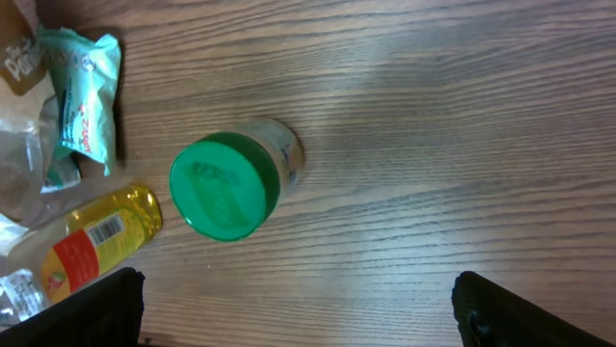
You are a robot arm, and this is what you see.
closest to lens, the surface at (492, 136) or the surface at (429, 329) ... the surface at (492, 136)
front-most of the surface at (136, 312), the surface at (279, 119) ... the surface at (136, 312)
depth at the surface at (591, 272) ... 8.8 inches
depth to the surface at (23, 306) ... 7.9 inches
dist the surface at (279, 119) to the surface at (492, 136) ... 6.1 inches
